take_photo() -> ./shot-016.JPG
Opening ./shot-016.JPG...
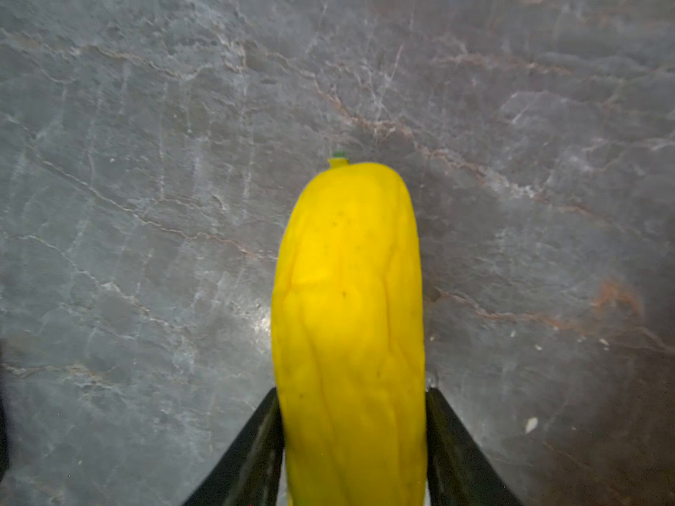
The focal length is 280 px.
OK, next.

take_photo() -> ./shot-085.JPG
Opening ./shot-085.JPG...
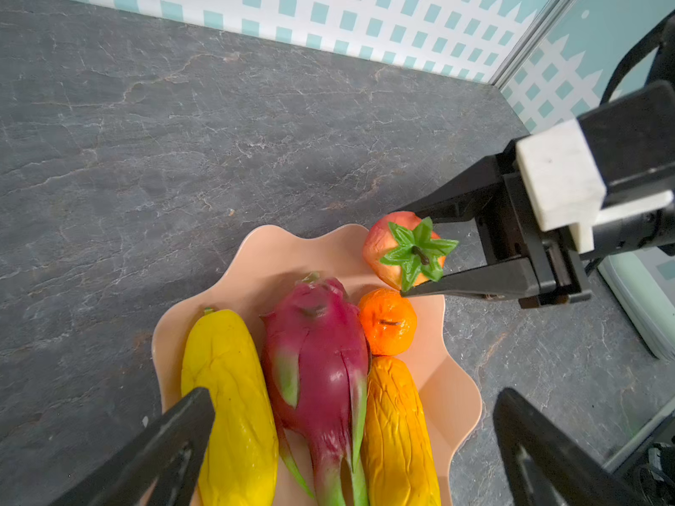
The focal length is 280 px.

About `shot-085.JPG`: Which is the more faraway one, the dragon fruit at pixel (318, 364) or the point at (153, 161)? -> point at (153, 161)
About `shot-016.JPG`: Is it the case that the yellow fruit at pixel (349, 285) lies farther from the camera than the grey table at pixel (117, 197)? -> no
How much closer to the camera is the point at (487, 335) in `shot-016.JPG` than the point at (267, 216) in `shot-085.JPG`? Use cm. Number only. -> 22.1
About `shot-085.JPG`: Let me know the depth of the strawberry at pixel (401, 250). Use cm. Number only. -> 17.7
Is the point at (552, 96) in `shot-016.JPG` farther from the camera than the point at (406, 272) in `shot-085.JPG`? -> no
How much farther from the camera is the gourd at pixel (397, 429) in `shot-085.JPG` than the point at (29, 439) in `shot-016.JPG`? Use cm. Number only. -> 6.9
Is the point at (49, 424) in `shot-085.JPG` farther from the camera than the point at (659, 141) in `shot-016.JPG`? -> yes
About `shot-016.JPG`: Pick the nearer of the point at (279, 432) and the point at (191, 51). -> point at (279, 432)
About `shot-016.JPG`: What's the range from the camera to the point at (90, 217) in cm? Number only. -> 12.3
